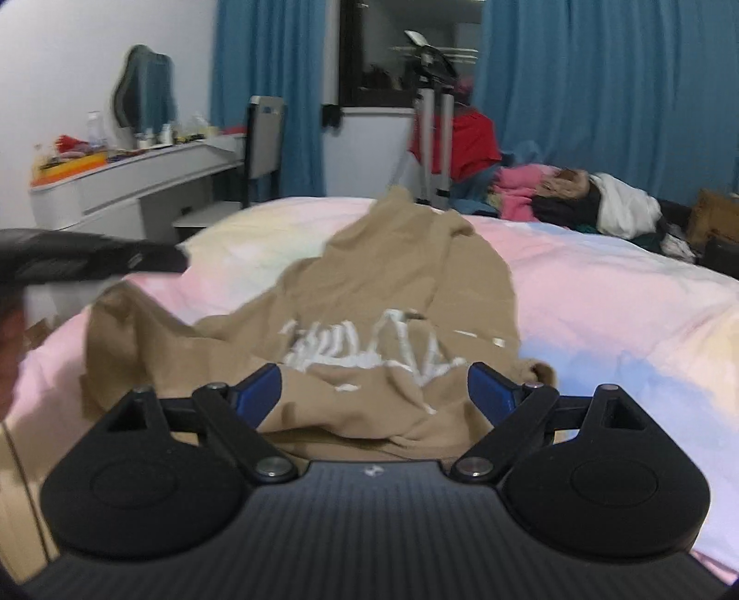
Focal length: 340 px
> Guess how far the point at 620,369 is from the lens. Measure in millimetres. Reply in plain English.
270 mm.
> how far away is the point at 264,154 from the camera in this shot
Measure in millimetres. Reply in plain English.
It's roughly 1300 mm from the lens.
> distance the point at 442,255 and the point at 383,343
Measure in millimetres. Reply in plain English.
Just about 138 mm.
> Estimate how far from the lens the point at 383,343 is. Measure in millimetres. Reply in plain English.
I'd say 235 mm.
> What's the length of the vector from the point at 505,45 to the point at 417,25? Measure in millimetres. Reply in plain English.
Close to 525 mm.
